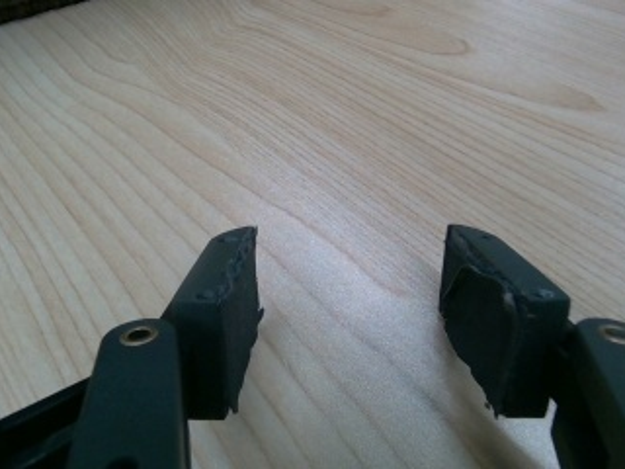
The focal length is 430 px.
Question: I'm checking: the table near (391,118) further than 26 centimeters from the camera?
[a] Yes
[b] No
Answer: [b]

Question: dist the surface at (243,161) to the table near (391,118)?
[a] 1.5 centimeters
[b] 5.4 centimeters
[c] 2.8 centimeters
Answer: [b]

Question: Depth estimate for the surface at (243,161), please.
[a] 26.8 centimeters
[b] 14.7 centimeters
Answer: [b]

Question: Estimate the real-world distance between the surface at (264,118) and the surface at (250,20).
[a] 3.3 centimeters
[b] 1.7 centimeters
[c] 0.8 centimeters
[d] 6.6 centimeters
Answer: [d]

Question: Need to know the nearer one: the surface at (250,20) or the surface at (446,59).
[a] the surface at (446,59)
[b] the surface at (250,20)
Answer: [a]

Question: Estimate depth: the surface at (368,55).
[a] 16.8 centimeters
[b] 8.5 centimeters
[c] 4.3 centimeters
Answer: [a]

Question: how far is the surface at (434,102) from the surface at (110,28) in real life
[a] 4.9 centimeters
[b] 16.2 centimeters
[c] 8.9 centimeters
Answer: [b]

